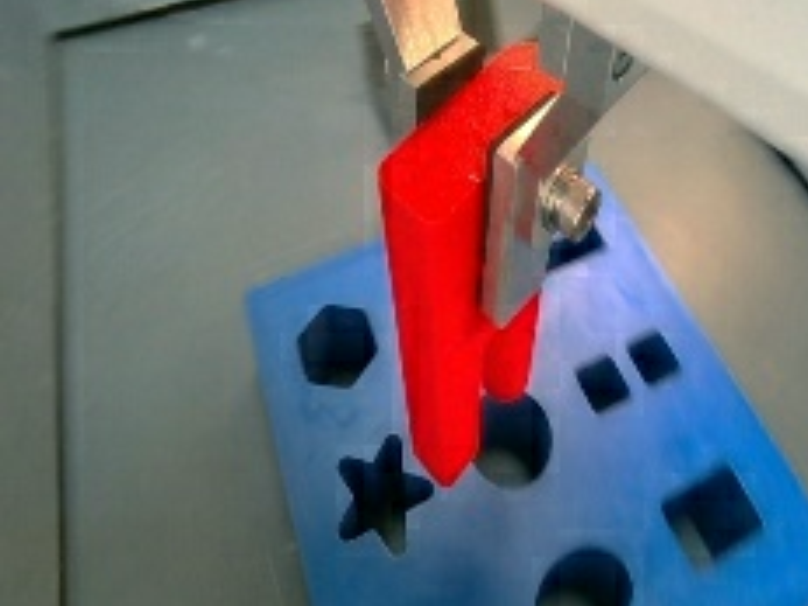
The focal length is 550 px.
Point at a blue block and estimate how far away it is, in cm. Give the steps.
Position in the image: (617, 551)
Endpoints: (307, 573), (759, 426)
Apparent size = sqrt((759 - 307)^2 + (573 - 426)^2) = 475 px
Real size: about 22.9 cm
Depth = focal length * real size / apparent size = 550 * 22.9 / 475 = 26.5 cm
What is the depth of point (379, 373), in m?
0.287
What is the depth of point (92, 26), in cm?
49.0
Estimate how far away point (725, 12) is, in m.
0.063
